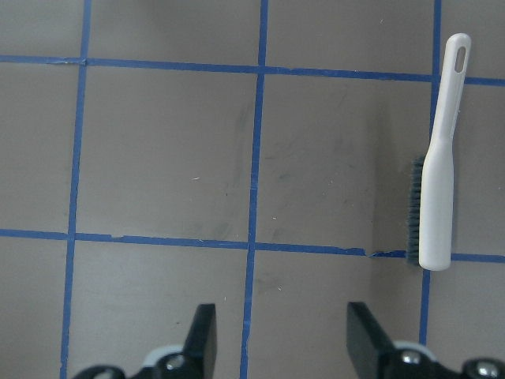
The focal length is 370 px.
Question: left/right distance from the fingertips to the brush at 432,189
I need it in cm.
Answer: 19.6 centimeters right, approximately.

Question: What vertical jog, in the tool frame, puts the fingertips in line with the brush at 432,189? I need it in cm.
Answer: It's 3.0 centimeters up in the gripper's frame.

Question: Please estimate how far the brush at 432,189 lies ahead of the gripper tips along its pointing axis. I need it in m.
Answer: Close to 0.280 meters.

